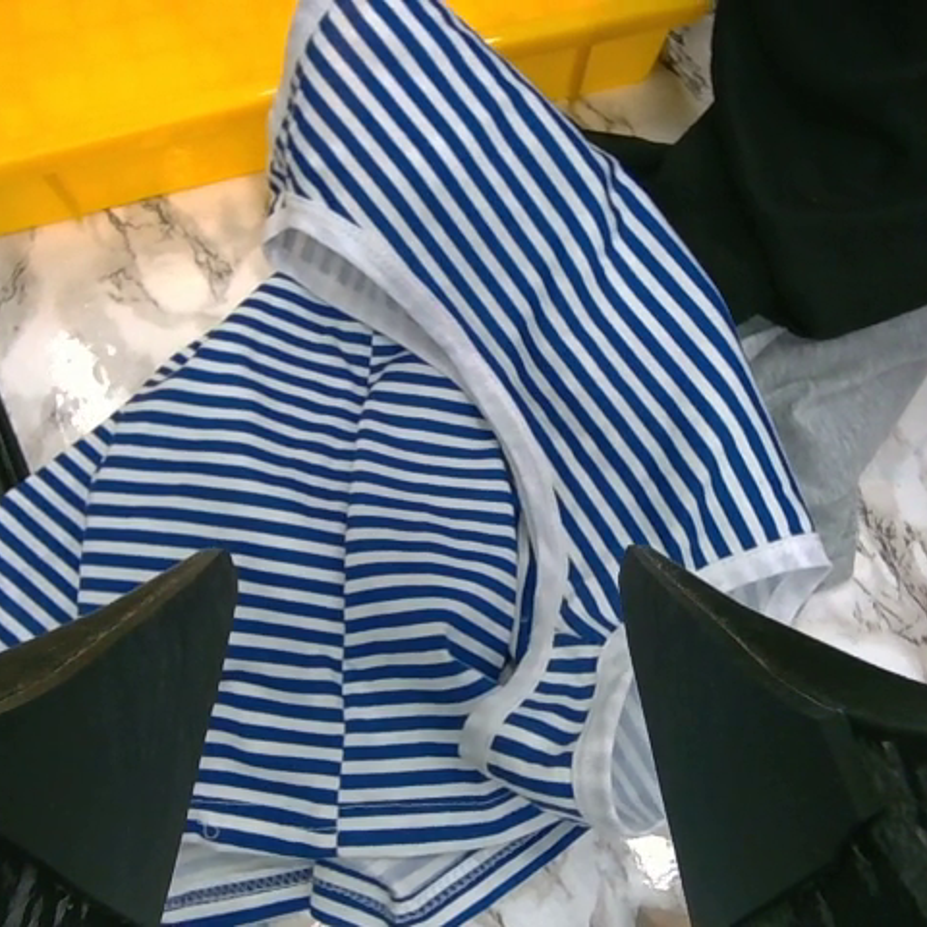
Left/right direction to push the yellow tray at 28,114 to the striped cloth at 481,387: right.
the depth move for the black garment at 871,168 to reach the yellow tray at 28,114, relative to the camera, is farther
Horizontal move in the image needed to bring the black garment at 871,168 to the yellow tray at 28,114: left.
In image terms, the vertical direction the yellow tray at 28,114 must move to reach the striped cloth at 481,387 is down.
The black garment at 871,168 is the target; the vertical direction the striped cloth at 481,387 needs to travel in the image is up.
